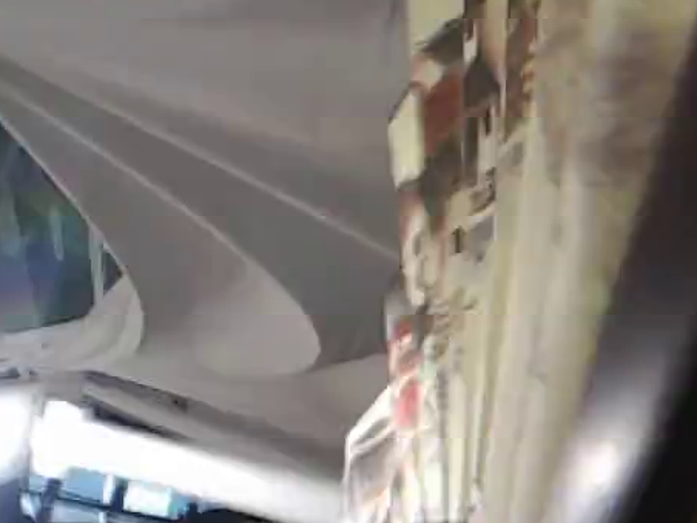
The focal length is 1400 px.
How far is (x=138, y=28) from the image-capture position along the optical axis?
6.557 feet

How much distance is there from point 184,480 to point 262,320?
6.641 feet

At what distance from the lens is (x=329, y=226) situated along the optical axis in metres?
2.287

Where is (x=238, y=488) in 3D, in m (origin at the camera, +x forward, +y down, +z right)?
(0.616, 0.099, -0.047)

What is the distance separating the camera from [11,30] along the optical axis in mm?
2092

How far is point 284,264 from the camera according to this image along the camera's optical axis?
8.022ft

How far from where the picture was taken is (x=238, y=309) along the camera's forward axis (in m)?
2.637

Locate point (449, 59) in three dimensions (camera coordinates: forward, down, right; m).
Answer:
(0.180, -0.026, 0.013)

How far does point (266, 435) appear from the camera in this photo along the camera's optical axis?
310.3 centimetres

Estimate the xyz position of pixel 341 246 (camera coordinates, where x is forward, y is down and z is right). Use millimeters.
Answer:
(2328, -25, -11)

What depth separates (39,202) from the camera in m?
6.817

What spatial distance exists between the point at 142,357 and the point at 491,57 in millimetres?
2876

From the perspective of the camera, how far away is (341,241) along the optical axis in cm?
231.9

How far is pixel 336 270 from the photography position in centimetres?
241.6
